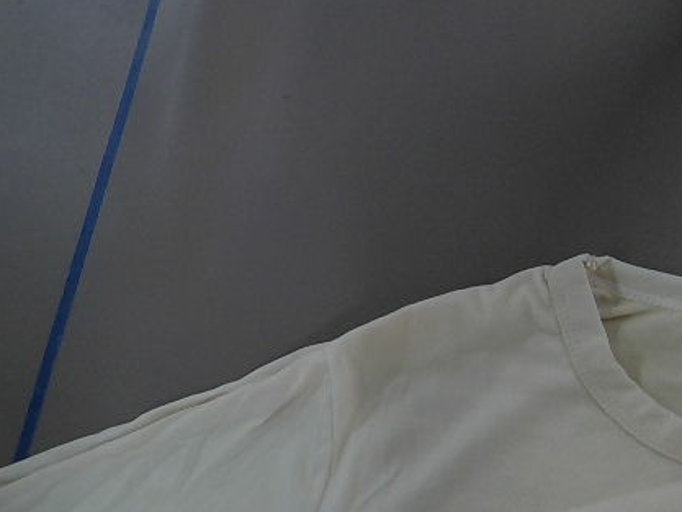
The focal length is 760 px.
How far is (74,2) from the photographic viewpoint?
21.41 inches

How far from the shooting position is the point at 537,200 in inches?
15.06

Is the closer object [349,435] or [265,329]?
[349,435]

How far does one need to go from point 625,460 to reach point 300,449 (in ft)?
0.499

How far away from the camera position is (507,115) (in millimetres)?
400

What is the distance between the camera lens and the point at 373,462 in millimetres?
373

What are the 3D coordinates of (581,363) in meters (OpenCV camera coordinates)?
(0.109, 0.049, 0.353)

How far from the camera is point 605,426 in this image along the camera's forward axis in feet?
1.125

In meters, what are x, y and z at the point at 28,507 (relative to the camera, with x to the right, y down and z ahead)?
(-0.183, 0.148, 0.435)

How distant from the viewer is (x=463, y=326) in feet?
1.232

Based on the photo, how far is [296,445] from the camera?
389mm

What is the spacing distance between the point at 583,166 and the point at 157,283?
24.6cm

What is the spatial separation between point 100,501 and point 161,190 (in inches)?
7.35

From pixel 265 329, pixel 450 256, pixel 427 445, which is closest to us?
pixel 427 445

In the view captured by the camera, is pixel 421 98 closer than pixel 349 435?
No

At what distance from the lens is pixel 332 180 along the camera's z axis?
426mm

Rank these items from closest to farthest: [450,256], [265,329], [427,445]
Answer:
[427,445], [450,256], [265,329]

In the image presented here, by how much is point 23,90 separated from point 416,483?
15.41 inches

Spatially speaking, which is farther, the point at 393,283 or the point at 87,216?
the point at 87,216

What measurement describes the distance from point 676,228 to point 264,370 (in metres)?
0.214

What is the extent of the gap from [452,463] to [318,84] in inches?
8.93

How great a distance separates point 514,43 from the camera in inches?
16.15

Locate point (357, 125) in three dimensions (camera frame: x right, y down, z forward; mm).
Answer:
(9, -74, 430)
